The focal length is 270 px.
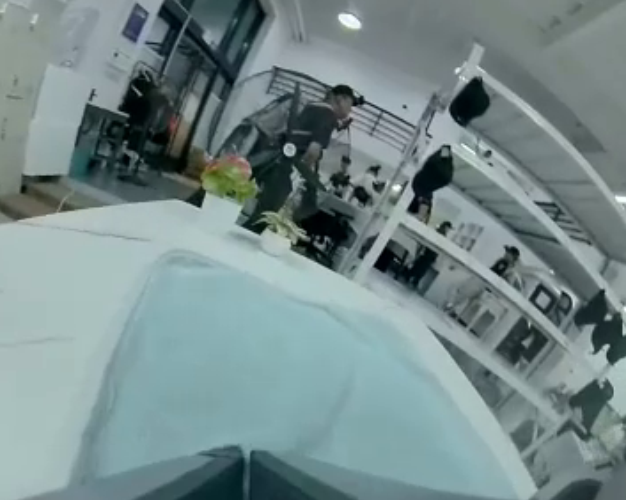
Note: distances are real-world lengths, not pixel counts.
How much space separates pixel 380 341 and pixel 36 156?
9.835 feet

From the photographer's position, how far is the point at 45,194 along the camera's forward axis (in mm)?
1643

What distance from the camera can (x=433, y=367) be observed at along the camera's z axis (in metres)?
0.402

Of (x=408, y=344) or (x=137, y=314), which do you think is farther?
(x=408, y=344)

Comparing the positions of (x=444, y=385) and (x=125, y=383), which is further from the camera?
(x=444, y=385)

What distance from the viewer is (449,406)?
0.962ft

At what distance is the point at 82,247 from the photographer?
211 millimetres

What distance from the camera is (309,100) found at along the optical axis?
1418 mm

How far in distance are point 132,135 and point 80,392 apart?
432.0 cm

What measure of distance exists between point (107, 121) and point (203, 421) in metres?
4.005

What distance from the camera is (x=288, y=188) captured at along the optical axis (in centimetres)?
145.5

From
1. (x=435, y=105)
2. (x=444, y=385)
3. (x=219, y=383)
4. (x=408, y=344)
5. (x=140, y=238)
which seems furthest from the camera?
(x=435, y=105)

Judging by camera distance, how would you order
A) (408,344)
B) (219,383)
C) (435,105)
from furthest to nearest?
(435,105), (408,344), (219,383)

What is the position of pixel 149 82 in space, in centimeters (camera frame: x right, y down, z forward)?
(-196.5, -238.0, 304.4)

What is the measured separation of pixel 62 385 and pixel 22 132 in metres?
2.852

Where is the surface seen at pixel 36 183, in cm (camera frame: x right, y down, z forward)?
(-246.8, -83.2, 173.8)

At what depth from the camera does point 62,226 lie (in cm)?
22.9

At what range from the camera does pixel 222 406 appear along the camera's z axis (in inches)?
5.09

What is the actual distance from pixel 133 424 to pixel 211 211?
0.410m

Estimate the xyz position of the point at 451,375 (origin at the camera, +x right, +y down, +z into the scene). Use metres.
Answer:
(0.247, 0.198, 0.421)

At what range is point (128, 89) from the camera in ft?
9.621

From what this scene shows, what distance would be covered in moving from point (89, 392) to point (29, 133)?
289.4cm

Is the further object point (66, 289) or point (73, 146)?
point (73, 146)
